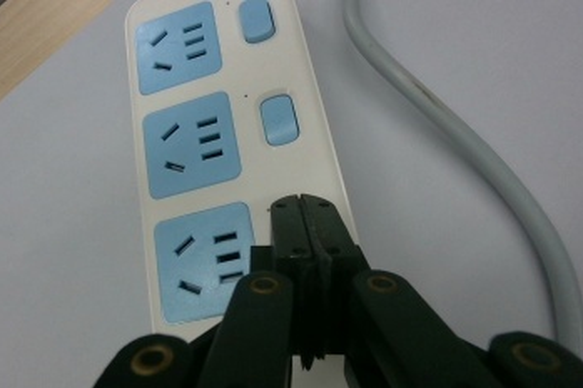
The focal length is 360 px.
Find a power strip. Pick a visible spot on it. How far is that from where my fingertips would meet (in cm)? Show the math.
Where the fingertips would meet: pixel (303, 221), depth ≈ 11.2 cm
Power strip: pixel (234, 159), depth ≈ 12.3 cm
Forward = object depth − fingertip depth = 12.3 − 11.2 = 1.1 cm
Right of the fingertips ≈ -2.2 cm
Down from the fingertips ≈ -2.0 cm
Straight-line distance = √(forward² + right² + down²) = √(1.1² + (-2.2)² + (-2.0)²) = 3.2 cm
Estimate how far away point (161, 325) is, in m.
0.115
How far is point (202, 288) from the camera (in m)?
0.114
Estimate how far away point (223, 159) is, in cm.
12.4
